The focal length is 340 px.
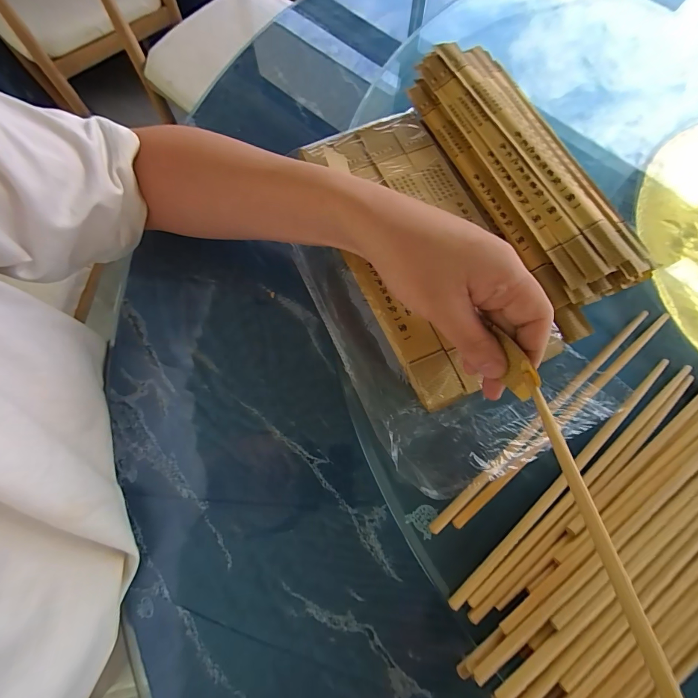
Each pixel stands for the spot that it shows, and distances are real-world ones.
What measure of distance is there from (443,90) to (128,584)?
49.8 centimetres

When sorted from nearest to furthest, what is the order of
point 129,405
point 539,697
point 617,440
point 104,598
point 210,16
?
point 539,697
point 104,598
point 617,440
point 129,405
point 210,16

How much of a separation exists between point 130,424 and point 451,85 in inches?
16.75

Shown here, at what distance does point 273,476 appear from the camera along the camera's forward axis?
29.5cm

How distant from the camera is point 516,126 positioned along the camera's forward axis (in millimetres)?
298

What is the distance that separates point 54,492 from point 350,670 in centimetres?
24.0

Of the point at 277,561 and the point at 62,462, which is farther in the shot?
the point at 277,561

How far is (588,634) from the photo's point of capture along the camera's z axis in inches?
8.54

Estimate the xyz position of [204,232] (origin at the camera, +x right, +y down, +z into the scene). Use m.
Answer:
(-0.130, -0.105, 0.310)

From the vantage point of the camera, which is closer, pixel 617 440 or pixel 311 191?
pixel 311 191

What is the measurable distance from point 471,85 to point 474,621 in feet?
1.419

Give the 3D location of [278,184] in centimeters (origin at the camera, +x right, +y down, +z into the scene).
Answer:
(-5.0, -11.5, 24.1)

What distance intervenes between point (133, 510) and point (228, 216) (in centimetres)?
25.3

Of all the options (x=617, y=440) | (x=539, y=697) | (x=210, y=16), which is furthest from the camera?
(x=210, y=16)

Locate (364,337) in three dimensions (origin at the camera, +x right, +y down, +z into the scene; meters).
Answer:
(0.013, -0.010, 0.285)

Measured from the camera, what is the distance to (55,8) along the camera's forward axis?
93.4 centimetres

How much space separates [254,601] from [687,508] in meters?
0.322

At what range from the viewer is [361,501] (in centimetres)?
29.0

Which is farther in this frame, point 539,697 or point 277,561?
point 277,561

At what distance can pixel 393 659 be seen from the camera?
25.9 cm

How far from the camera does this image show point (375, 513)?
0.288m

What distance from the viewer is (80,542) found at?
0.237 metres

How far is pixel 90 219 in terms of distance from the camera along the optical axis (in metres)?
0.254
